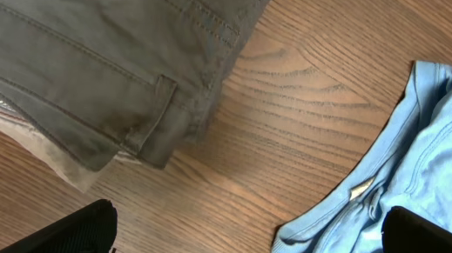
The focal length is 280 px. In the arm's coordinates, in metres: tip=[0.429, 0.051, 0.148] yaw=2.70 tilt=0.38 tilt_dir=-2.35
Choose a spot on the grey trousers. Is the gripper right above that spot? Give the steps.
Grey trousers: pixel (110, 36)
Going straight down, the gripper lands at: (227, 136)
Offset right in the image ≈ -0.068 m
Offset up in the image ≈ 0.069 m
Image right, in the arm's axes = (cos(yaw), sin(yaw)) = (cos(2.70), sin(2.70)) = (-0.904, 0.427)
Image up, in the arm's axes = (-sin(yaw), cos(yaw)) = (-0.427, -0.904)
Move = offset right × image right + offset up × image up = -0.068 × (-0.904, 0.427) + 0.069 × (-0.427, -0.904) = (0.032, -0.091) m
New position = tip + move = (0.429, 0.051) + (0.032, -0.091) = (0.461, -0.040) m
Length of the move = √(0.032² + (-0.091)²) = 0.096 m
Lined up (within 0.02 m)? 0.096 ≥ 0.02, so no
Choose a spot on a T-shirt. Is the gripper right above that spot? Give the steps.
T-shirt: pixel (439, 167)
Going straight down, the gripper lands at: (227, 136)
Offset right in the image ≈ 0.191 m
Offset up in the image ≈ -0.027 m
Image right, in the arm's axes = (cos(yaw), sin(yaw)) = (cos(2.70), sin(2.70)) = (-0.904, 0.427)
Image up, in the arm's axes = (-sin(yaw), cos(yaw)) = (-0.427, -0.904)
Move = offset right × image right + offset up × image up = 0.191 × (-0.904, 0.427) + (-0.027) × (-0.427, -0.904) = (-0.161, 0.106) m
New position = tip + move = (0.429, 0.051) + (-0.161, 0.106) = (0.268, 0.157) m
Length of the move = √((-0.161)² + 0.106²) = 0.193 m
Lined up (within 0.02 m)? 0.193 ≥ 0.02, so no
